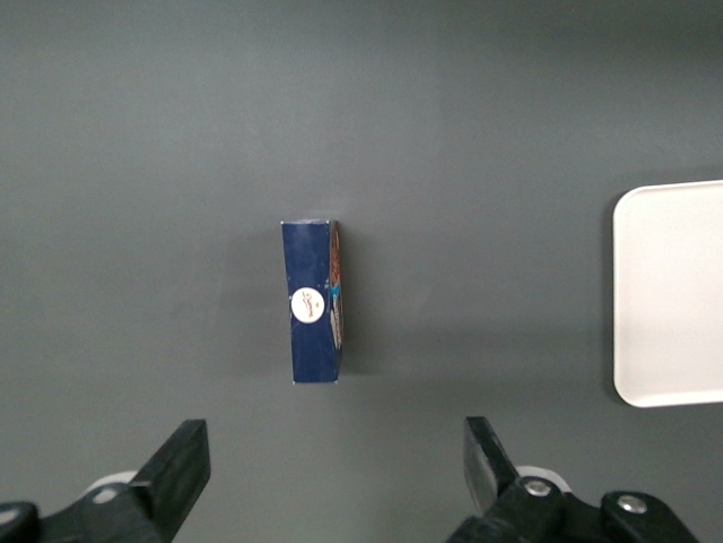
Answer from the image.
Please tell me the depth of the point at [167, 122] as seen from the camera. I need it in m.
0.475 m
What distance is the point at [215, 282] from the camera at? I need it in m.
0.506 m
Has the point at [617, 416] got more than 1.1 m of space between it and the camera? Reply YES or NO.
NO
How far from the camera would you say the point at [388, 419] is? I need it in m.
0.540 m
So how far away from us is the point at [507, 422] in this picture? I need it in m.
0.543 m
